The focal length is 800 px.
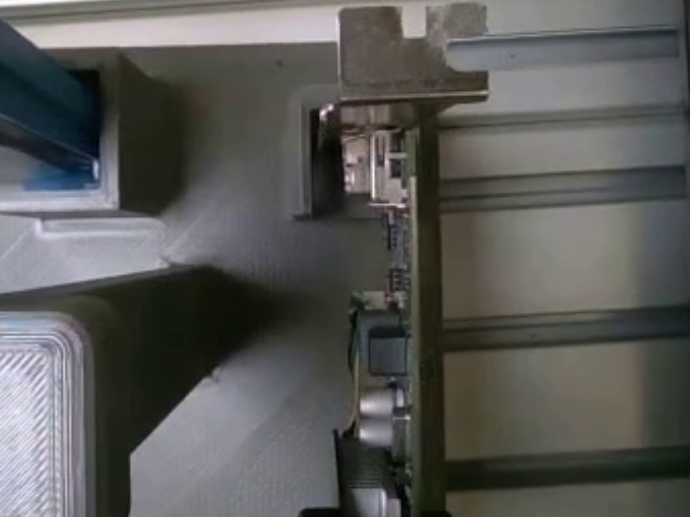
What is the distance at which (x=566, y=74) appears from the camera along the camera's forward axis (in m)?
0.230

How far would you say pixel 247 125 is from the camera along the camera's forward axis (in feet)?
0.733

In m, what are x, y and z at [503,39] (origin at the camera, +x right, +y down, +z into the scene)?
(0.045, -0.063, 0.229)

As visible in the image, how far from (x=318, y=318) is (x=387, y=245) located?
2.9 cm

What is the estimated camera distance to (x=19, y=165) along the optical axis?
0.591ft

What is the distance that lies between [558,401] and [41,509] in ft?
0.577

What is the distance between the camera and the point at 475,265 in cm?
23.0

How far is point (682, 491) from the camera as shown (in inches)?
9.10

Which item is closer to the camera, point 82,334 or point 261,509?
point 82,334

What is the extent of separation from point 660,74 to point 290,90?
106mm

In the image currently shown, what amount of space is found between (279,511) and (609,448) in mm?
94

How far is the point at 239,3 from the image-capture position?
0.747 ft

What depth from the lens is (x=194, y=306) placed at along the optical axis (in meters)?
0.203

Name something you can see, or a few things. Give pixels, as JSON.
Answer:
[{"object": "gpu", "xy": [412, 241]}]

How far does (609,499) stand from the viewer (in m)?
0.231

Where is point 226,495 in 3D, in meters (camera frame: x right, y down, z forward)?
(-0.033, 0.066, 0.223)

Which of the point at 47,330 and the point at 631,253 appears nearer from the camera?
the point at 47,330

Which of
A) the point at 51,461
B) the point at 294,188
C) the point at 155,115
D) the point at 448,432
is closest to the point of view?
the point at 51,461
